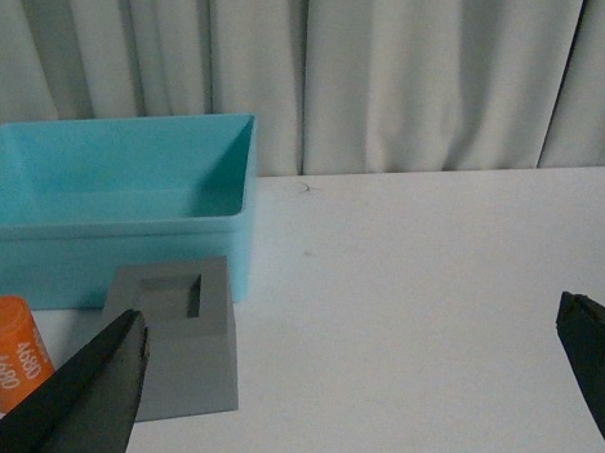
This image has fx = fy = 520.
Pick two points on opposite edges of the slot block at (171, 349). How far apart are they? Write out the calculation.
True span ≈ 11.6 cm
Opposite edges: (163, 263), (178, 416)
Span in the image = √((178 − 163)² + (416 − 263)²) = 154 px
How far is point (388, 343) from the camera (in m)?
0.446
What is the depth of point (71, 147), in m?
0.645
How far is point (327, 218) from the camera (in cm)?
61.8
